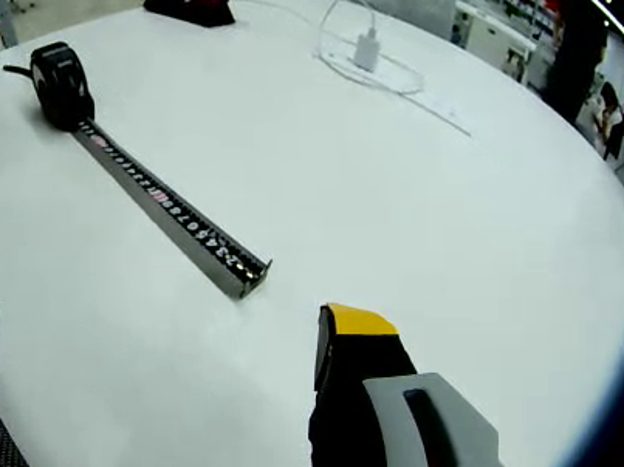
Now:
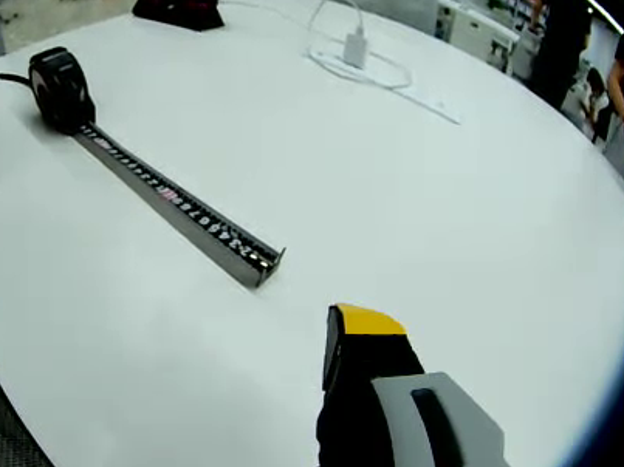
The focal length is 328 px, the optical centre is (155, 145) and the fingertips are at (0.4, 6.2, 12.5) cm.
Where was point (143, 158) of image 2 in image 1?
[137, 158]
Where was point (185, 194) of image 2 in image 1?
[175, 197]
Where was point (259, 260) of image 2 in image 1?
[245, 271]
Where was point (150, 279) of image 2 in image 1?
[135, 282]
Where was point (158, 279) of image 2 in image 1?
[143, 283]
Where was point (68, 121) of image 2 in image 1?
[67, 117]
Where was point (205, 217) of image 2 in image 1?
[193, 222]
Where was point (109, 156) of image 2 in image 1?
[104, 155]
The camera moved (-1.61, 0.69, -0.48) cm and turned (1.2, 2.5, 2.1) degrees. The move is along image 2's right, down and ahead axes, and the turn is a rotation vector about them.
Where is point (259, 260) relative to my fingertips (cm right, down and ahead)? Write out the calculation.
In image 1: (245, 271)
Lens distortion: significant, but it mostly cancels in the depth
With the camera's turn undone = (245, 271) rotated by (-1.2, -2.5, -2.1) degrees = (235, 274)
Parallax in x = 235 − 259 = -24 px
Pixels from centre = 235 − 155 = 80 px
Depth = (focal length × move right − pixels from centre × move ahead) / parallax = (328 × (-1.61) − 80 × (-0.48)) / (-24) = (-528.08 − (-38.4)) / (-24) = -489.68 / (-24) = 20.4 cm
Right of the camera ≈ 7.0 cm
Down from the camera ≈ 7.8 cm
From the fingertips = (right, down, depth) − fingertips = (7.0, 7.8, 20.4) − (0.4, 6.2, 12.5) = (6.6, 1.6, 7.9) cm
Would the fingertips close on that exact spot? no
